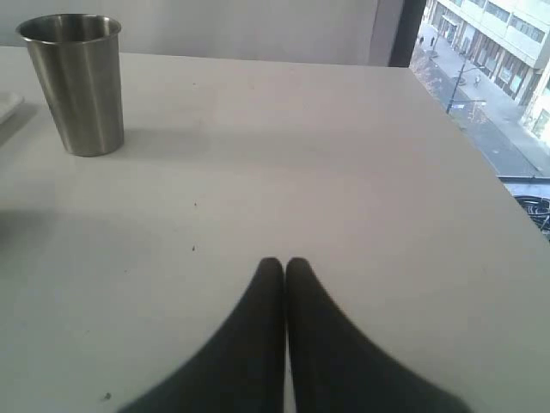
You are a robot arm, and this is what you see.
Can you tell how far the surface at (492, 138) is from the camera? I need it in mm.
I'd estimate 1897 millimeters.
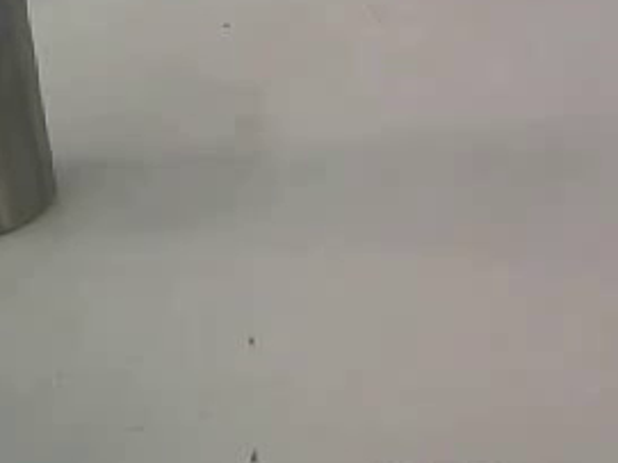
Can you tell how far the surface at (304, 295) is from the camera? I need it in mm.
I'd estimate 407 millimeters.
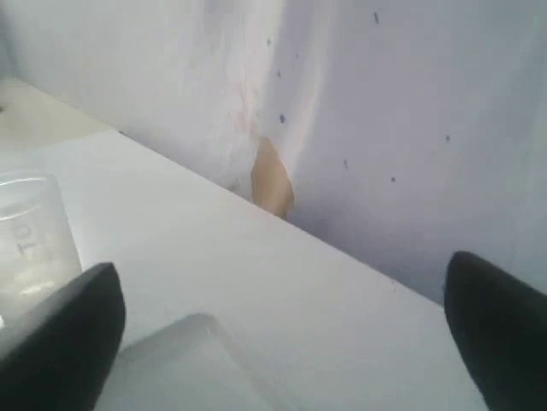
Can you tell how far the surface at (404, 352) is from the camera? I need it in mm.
I'd estimate 395 millimeters.
